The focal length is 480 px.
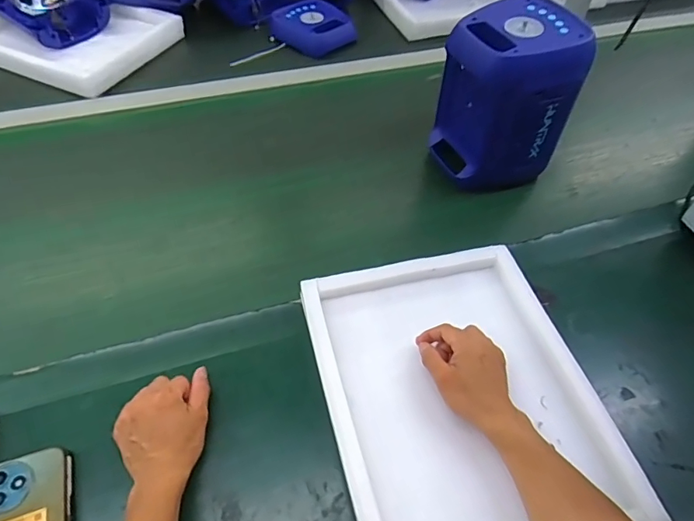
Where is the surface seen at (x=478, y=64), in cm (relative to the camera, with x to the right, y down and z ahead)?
(18.5, -27.6, 66.9)

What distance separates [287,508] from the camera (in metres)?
0.492

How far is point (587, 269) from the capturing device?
2.428ft

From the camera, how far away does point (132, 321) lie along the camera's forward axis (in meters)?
0.619

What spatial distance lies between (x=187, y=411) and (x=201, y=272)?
230mm

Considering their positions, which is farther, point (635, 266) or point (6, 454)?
point (635, 266)

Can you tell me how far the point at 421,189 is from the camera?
0.885 metres

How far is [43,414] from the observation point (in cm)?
53.0

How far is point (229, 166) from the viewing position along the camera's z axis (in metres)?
0.950

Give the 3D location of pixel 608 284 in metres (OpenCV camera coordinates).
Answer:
(0.403, 0.037, 0.741)

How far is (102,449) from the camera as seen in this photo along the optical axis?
52.5 centimetres

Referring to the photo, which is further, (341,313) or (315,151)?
(315,151)

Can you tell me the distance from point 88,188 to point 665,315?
0.998 meters

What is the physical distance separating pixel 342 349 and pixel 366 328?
4.3 cm

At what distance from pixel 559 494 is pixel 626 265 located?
1.457 feet

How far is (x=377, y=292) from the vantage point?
634 millimetres

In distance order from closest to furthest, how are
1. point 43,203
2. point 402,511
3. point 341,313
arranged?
point 402,511 < point 341,313 < point 43,203

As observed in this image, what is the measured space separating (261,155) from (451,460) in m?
0.666

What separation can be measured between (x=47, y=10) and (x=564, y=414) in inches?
47.21

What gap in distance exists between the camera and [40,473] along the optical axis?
483mm

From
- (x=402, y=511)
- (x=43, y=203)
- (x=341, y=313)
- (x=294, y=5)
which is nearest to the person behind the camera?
(x=402, y=511)

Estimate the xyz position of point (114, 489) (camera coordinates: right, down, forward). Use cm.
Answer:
(-24.3, 23.9, 50.2)

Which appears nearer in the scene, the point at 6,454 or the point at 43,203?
the point at 6,454
